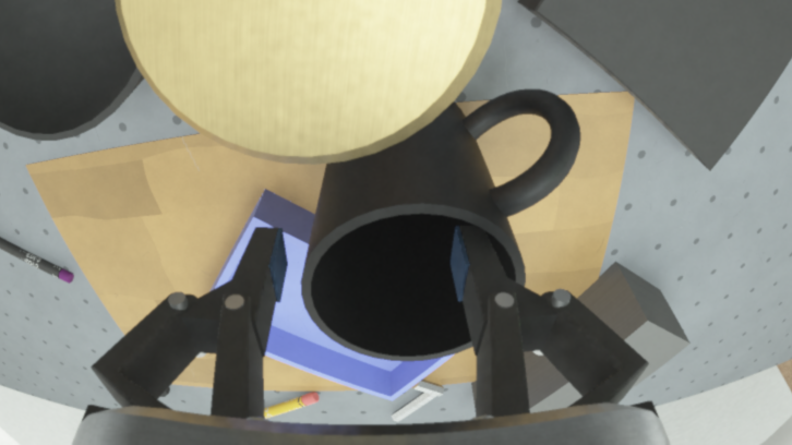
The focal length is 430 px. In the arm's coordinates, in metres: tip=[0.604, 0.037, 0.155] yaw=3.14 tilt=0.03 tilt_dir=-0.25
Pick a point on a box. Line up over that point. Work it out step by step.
Box: pixel (684, 14)
Where the gripper would land: (373, 133)
Offset right in the image ≈ 0.132 m
Offset up in the image ≈ 0.070 m
Image right, in the arm's axes = (cos(yaw), sin(yaw)) = (cos(3.14), sin(3.14)) = (-1.000, 0.002)
Image up, in the arm's axes = (-sin(yaw), cos(yaw)) = (-0.002, -1.000)
Move = offset right * image right + offset up * image up = 0.132 * (-1.000, 0.002) + 0.070 * (-0.002, -1.000) = (-0.132, -0.070) m
Goal = tip + move = (0.604, 0.037) + (-0.132, -0.070) = (0.472, -0.033) m
Distance to move = sqrt((-0.132)^2 + (-0.070)^2) = 0.149 m
Lined up already (within 0.02 m)? 0.149 >= 0.02, so no
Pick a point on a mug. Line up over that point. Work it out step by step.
Mug: pixel (408, 255)
Where the gripper would land: (373, 133)
Offset right in the image ≈ 0.016 m
Offset up in the image ≈ -0.041 m
Image right, in the arm's axes = (cos(yaw), sin(yaw)) = (cos(3.14), sin(3.14)) = (-1.000, 0.002)
Image up, in the arm's axes = (-sin(yaw), cos(yaw)) = (-0.002, -1.000)
Move = offset right * image right + offset up * image up = 0.016 * (-1.000, 0.002) + (-0.041) * (-0.002, -1.000) = (-0.016, 0.041) m
Goal = tip + move = (0.604, 0.037) + (-0.016, 0.041) = (0.588, 0.078) m
Distance to move = sqrt((-0.016)^2 + 0.041^2) = 0.044 m
Lined up already (within 0.02 m)? 0.044 >= 0.02, so no
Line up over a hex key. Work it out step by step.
Hex key: pixel (419, 399)
Where the gripper would land: (373, 133)
Offset right in the image ≈ 0.036 m
Offset up in the image ≈ -0.226 m
Image right, in the arm's axes = (cos(yaw), sin(yaw)) = (cos(3.14), sin(3.14)) = (-1.000, 0.002)
Image up, in the arm's axes = (-sin(yaw), cos(yaw)) = (-0.002, -1.000)
Move = offset right * image right + offset up * image up = 0.036 * (-1.000, 0.002) + (-0.226) * (-0.002, -1.000) = (-0.036, 0.226) m
Goal = tip + move = (0.604, 0.037) + (-0.036, 0.226) = (0.568, 0.263) m
Distance to move = sqrt((-0.036)^2 + 0.226^2) = 0.229 m
Lined up already (within 0.02 m)? 0.229 >= 0.02, so no
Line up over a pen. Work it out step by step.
Pen: pixel (291, 405)
Where the gripper would land: (373, 133)
Offset right in the image ≈ -0.067 m
Offset up in the image ≈ -0.239 m
Image right, in the arm's axes = (cos(yaw), sin(yaw)) = (cos(3.14), sin(3.14)) = (-1.000, 0.002)
Image up, in the arm's axes = (-sin(yaw), cos(yaw)) = (-0.002, -1.000)
Move = offset right * image right + offset up * image up = -0.067 * (-1.000, 0.002) + (-0.239) * (-0.002, -1.000) = (0.067, 0.239) m
Goal = tip + move = (0.604, 0.037) + (0.067, 0.239) = (0.671, 0.276) m
Distance to move = sqrt(0.067^2 + 0.239^2) = 0.248 m
Lined up already (within 0.02 m)? 0.248 >= 0.02, so no
